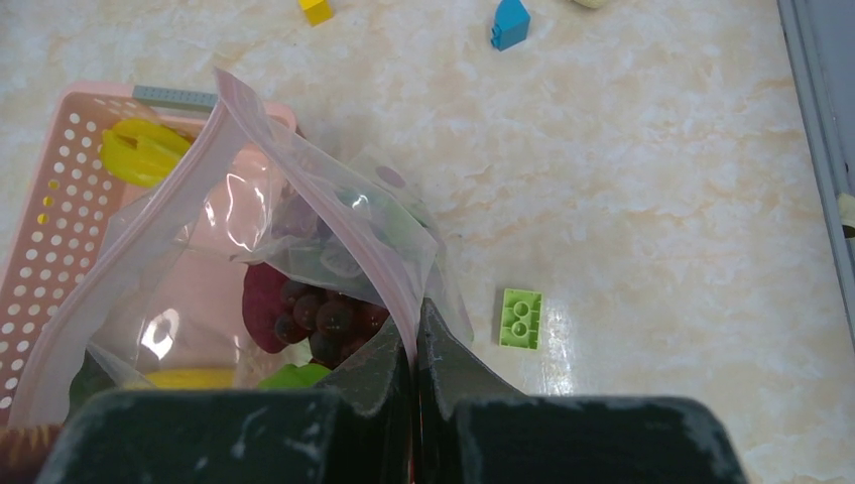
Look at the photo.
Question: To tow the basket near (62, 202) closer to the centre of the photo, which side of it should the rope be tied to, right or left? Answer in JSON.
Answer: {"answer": "right"}

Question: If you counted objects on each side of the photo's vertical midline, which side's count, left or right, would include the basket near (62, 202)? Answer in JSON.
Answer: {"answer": "left"}

